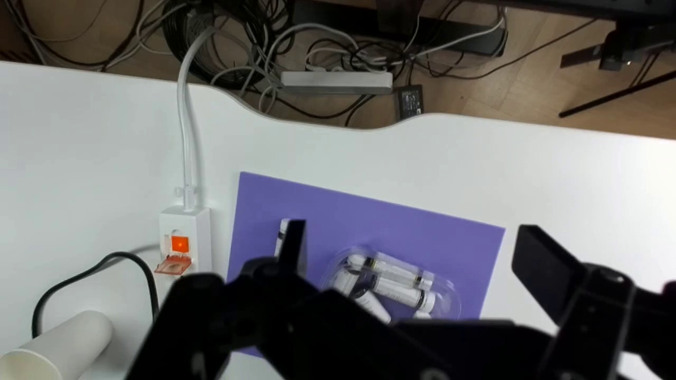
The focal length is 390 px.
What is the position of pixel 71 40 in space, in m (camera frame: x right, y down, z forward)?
(-0.944, -0.532, 1.362)

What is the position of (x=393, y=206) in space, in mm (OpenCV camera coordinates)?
(63, 17, 466)

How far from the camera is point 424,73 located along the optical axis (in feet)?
4.099

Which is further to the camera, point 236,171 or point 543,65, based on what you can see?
point 543,65

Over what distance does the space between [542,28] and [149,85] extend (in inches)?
46.38

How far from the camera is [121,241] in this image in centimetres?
51.9

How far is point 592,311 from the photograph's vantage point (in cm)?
9.2

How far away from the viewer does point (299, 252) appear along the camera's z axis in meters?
0.130

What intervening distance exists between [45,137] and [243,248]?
0.945 ft

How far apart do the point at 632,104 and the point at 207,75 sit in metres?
1.340

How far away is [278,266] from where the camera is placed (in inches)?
4.64

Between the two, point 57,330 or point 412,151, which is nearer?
point 412,151

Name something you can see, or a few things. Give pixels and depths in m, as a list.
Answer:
- container [448, 304]: 0.487 m

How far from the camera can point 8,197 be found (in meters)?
0.520

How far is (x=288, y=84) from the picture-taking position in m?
1.187

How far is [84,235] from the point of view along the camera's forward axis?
52.3 cm

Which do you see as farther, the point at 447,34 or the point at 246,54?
the point at 246,54

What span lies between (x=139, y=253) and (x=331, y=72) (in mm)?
828
